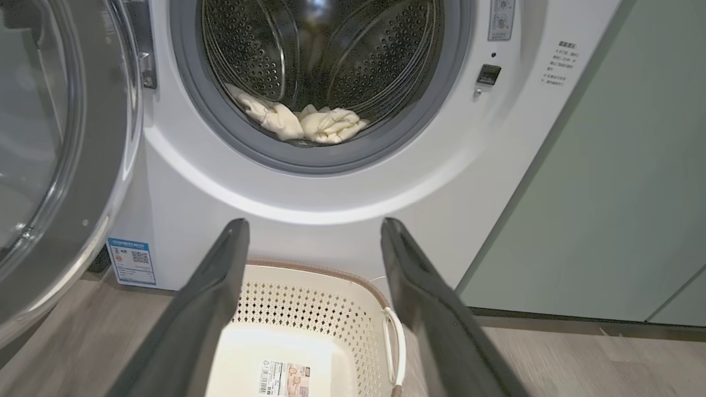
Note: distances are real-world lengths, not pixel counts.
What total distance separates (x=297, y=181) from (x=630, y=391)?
2.480 feet

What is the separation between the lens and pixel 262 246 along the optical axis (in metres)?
0.534

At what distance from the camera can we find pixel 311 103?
19.59 inches

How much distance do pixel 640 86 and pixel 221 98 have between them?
496mm

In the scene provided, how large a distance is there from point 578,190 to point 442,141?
207 mm

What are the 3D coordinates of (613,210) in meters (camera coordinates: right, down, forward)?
(0.374, 0.017, 0.526)

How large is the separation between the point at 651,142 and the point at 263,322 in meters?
0.624

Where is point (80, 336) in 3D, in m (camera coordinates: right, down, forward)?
(-0.458, 0.236, 0.538)

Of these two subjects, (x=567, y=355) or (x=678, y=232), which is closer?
(x=678, y=232)

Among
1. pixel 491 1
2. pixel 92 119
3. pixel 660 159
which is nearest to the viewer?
pixel 92 119

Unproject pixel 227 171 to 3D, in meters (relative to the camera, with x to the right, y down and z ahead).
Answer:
(-0.175, -0.036, 0.464)

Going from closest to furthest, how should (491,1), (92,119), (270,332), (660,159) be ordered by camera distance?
(92,119) → (491,1) → (660,159) → (270,332)

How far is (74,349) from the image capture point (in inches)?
20.52

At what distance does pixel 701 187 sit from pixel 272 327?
68.7 centimetres

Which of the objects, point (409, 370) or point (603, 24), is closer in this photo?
point (603, 24)

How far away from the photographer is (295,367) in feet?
1.868

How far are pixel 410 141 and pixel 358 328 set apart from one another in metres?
0.320

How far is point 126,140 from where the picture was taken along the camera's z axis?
0.246 m

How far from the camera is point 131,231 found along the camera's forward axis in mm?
505

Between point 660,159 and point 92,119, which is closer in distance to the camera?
point 92,119

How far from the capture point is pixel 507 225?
53.1 cm

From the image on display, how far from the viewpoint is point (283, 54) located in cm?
44.5

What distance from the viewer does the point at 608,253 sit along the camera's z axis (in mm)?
590
